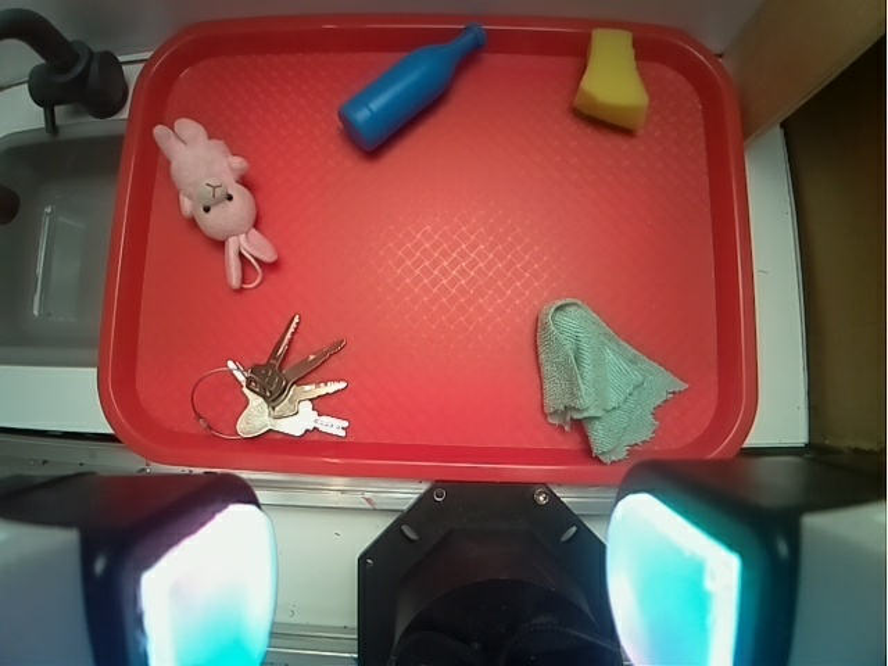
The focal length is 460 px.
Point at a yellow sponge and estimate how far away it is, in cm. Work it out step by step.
Location: (611, 82)
Edges: (586, 70), (642, 85)
Span in the image = √((642 - 586)² + (85 - 70)²) = 58 px
Real span ≈ 3.9 cm
Depth = focal length · real span / span in the image = 460 · 3.9 / 58 = 30.9 cm
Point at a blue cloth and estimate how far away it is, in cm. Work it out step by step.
Location: (600, 379)
Edges: (537, 339), (654, 432)
Span in the image = √((654 - 537)² + (432 - 339)²) = 149 px
Real span ≈ 9.4 cm
Depth = focal length · real span / span in the image = 460 · 9.4 / 149 = 29.0 cm
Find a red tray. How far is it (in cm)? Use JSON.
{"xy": [418, 447], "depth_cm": 28.7}
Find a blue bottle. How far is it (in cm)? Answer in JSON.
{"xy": [405, 90], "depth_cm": 28.9}
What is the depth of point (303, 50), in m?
0.312
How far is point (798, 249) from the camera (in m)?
0.303
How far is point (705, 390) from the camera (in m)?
0.291
